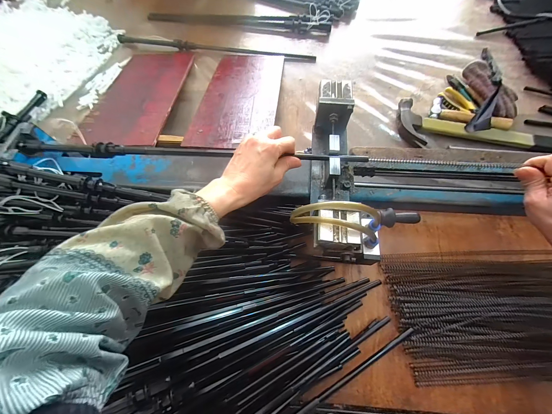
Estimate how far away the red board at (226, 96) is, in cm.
52.8
